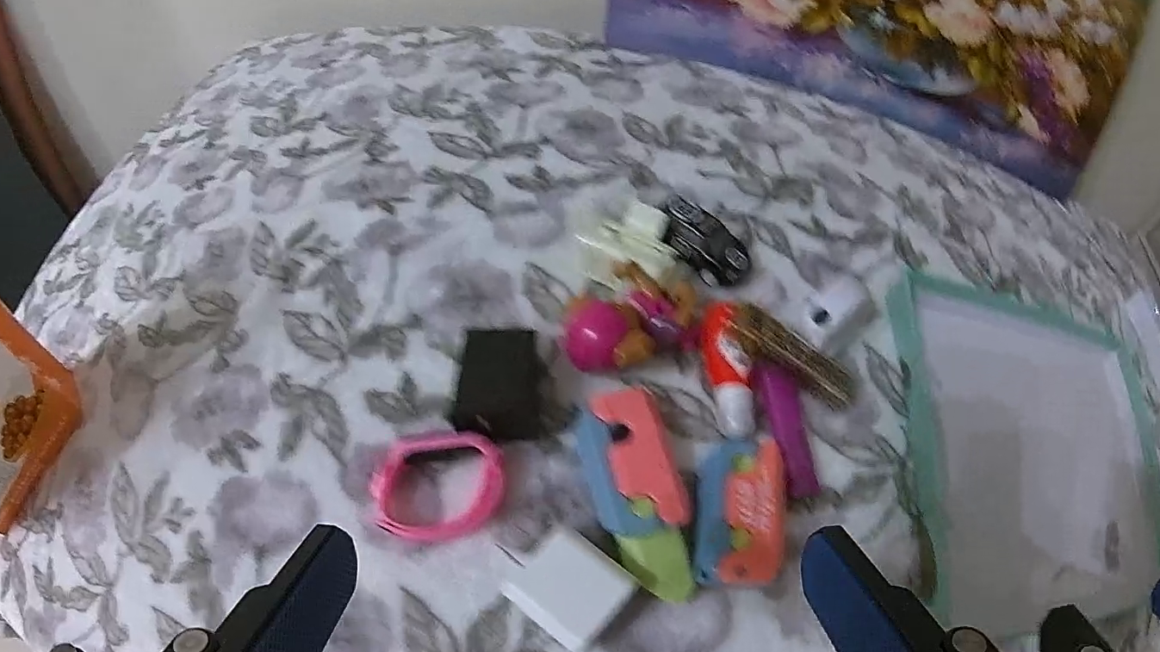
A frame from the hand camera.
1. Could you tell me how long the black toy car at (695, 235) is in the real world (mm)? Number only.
66
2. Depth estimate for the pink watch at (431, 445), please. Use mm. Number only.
244
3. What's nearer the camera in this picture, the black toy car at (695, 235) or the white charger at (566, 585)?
white charger
